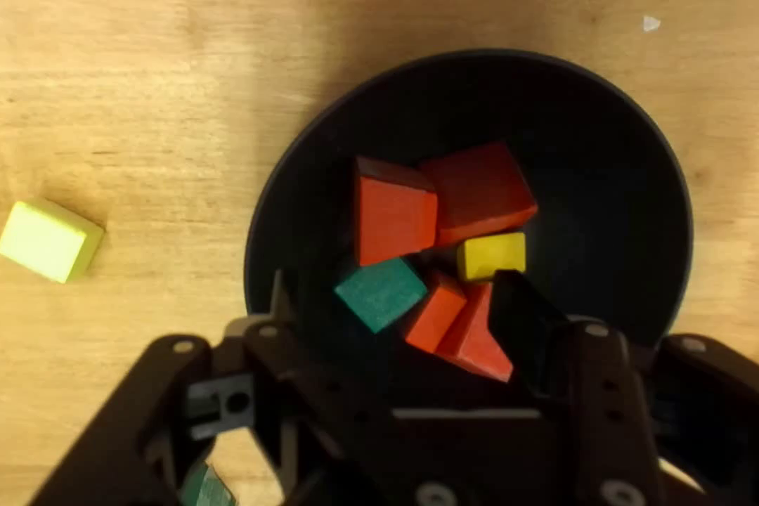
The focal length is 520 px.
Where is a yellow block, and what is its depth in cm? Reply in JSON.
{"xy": [43, 242], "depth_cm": 23.7}
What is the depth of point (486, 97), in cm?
21.2
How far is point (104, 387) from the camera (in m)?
0.30
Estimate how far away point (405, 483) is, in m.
0.07
